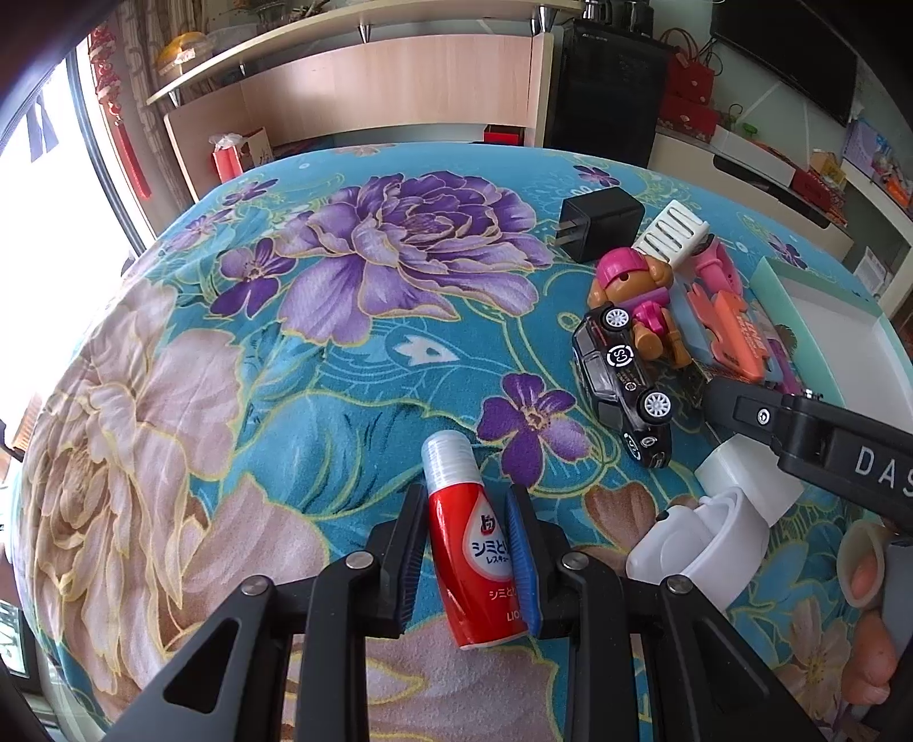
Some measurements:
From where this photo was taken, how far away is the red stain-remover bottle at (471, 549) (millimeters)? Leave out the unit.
94

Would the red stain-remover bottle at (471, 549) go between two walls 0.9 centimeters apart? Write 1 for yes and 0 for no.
0

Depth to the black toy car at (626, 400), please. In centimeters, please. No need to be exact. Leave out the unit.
12

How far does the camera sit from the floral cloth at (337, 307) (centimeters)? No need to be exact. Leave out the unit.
18

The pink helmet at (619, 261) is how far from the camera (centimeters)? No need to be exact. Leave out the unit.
15

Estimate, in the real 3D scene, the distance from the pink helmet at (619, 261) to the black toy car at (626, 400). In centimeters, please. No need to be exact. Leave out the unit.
8

